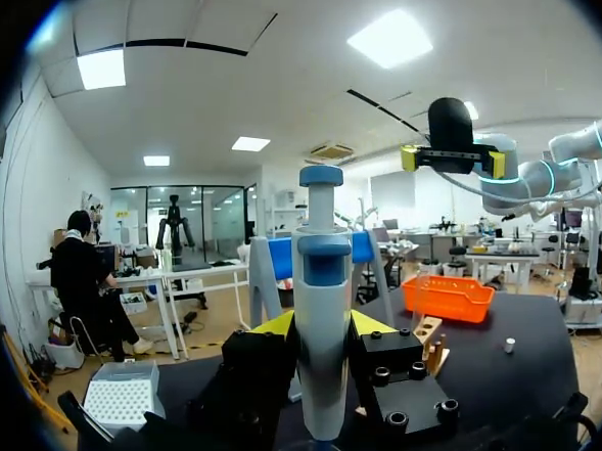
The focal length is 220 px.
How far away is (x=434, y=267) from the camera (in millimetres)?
3209

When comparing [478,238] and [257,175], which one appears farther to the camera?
[257,175]

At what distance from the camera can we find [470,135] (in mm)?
212

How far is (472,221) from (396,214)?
224.7 centimetres

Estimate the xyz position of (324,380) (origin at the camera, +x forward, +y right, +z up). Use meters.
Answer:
(0.089, 0.010, -0.078)

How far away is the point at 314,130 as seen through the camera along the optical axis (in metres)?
3.353

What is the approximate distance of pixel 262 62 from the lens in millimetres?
1661

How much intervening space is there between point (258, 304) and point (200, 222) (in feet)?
18.785

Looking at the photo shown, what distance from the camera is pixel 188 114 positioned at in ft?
7.915

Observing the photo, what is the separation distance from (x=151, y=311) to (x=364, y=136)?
448.0 centimetres

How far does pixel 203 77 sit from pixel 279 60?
0.817 metres

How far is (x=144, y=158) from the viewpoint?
346.1 centimetres

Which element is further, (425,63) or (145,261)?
(145,261)

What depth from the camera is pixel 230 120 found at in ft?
9.170

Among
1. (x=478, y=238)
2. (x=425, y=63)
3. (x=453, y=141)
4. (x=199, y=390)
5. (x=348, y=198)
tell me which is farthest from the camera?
(x=348, y=198)

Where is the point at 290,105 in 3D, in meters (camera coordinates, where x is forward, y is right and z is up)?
(2.562, -0.164, 1.579)

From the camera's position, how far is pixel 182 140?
3195mm

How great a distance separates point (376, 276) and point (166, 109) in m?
3.064

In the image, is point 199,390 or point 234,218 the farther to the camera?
point 234,218

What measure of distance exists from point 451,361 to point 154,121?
364.3 cm

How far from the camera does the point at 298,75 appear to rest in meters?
1.906

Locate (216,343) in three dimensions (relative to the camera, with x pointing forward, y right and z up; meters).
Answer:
(1.751, -0.839, -1.110)

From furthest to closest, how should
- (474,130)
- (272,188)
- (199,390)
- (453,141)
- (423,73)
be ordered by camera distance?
1. (272,188)
2. (474,130)
3. (423,73)
4. (199,390)
5. (453,141)
